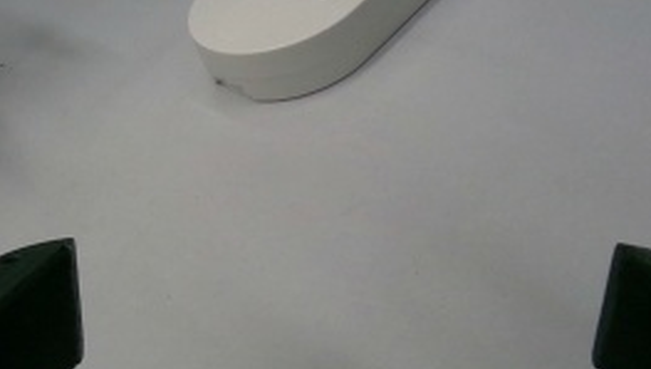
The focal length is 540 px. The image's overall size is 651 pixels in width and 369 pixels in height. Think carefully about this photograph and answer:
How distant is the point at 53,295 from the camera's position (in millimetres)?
80

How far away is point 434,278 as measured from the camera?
0.18 metres

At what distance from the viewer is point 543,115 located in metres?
0.21

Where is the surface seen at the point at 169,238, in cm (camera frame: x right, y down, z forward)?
(-6.7, 2.3, 22.3)

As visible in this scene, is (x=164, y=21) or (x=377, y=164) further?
(x=164, y=21)

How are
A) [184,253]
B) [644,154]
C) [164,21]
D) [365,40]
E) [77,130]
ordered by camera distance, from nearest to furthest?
[644,154], [184,253], [365,40], [77,130], [164,21]

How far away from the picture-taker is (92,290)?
0.22 metres

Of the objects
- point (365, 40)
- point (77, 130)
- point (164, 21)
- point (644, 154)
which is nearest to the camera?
point (644, 154)

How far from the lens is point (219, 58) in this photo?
249 mm

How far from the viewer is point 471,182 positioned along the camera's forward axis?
0.20 m

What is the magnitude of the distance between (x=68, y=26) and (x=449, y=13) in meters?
0.26

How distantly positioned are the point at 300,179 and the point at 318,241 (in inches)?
1.29

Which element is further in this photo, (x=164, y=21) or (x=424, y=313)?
(x=164, y=21)

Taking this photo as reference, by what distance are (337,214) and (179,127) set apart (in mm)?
106

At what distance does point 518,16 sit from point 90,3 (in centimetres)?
29.3

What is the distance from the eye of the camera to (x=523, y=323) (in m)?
0.17

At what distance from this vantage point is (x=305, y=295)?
0.19 metres

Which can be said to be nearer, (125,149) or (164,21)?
(125,149)

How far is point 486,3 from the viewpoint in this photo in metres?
0.27

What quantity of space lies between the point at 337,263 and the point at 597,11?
0.16 m

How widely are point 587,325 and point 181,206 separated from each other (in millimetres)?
160

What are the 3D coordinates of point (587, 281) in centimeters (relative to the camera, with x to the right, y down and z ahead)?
(8.0, 3.0, 16.9)

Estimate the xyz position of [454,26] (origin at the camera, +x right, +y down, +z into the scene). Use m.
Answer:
(0.059, -0.073, 0.261)
